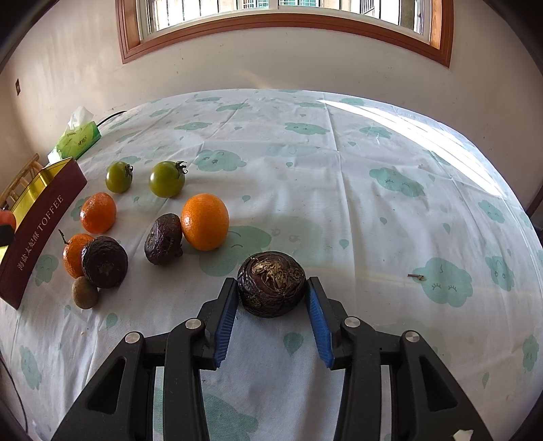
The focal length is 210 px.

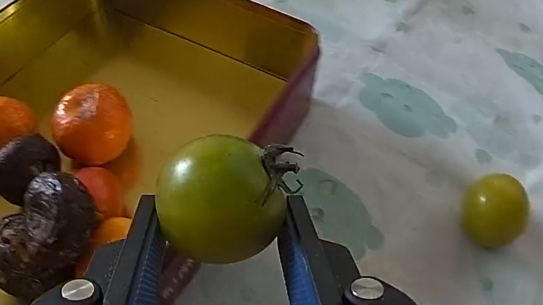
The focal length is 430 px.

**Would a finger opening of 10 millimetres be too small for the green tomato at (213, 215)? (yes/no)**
Yes.

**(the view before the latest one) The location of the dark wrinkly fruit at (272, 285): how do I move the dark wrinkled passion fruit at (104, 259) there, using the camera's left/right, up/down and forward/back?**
Right by 118 millimetres, then down by 8 millimetres, then back by 7 millimetres.

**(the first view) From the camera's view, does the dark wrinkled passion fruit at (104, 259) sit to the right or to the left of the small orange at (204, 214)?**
Left.

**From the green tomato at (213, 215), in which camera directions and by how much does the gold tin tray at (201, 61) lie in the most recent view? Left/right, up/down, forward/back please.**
Left by 10 millimetres, then up by 52 millimetres, then forward by 172 millimetres.

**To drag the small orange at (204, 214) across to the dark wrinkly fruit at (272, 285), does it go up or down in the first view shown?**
Down.

